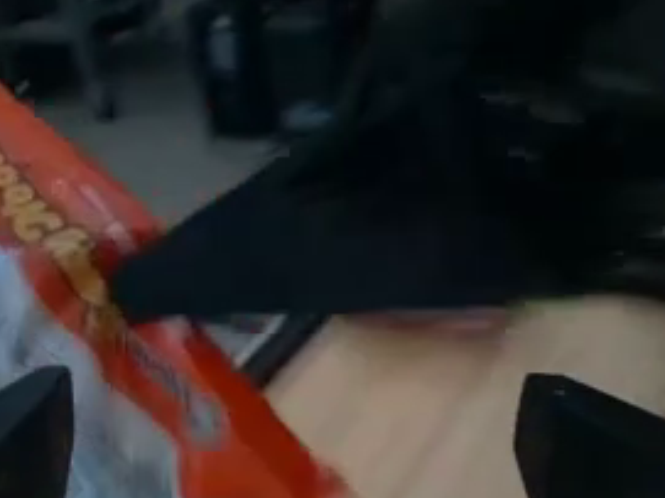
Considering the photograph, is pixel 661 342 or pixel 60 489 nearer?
pixel 60 489

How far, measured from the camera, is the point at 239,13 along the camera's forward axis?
3.175 meters

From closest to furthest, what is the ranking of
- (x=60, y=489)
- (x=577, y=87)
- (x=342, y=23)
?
(x=60, y=489) < (x=577, y=87) < (x=342, y=23)

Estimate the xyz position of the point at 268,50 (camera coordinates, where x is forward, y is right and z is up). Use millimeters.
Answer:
(3220, -267, 800)

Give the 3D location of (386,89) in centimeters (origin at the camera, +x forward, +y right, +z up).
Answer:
(14.3, 0.9, 2.8)

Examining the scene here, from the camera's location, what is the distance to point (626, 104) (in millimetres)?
128

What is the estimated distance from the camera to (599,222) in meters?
0.134

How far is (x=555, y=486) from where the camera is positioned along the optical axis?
0.100 metres

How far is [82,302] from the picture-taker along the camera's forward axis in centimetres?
14.6

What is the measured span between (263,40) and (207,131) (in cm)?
55.9

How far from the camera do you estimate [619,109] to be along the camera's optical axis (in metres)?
0.130

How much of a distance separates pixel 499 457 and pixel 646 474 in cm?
45.5

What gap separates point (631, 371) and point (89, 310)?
1.682 feet

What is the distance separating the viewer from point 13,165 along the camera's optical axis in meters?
0.154

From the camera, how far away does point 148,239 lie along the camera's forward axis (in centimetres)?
15.3

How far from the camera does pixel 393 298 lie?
0.473 feet

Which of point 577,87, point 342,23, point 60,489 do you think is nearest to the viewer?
point 60,489

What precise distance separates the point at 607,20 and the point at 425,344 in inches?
20.60

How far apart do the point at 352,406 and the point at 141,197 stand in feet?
8.504

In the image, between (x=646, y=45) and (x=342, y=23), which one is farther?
(x=342, y=23)

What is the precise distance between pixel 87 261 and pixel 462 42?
0.077m

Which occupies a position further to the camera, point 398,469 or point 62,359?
point 398,469

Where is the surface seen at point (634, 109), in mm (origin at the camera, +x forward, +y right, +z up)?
(129, 46, 21)
